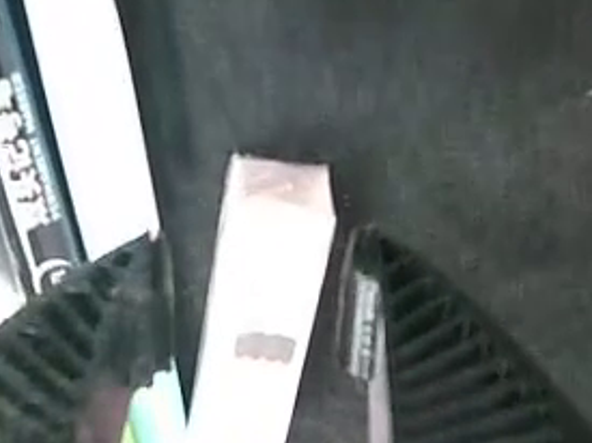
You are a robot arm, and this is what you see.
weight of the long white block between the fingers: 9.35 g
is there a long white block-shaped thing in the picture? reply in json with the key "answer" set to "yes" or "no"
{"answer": "yes"}
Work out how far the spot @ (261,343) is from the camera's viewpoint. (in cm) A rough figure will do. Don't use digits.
Sixteen centimetres
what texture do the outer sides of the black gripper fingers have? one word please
ridged
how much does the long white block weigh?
9.35 g
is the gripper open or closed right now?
it's open
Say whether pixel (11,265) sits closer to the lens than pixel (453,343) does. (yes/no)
No
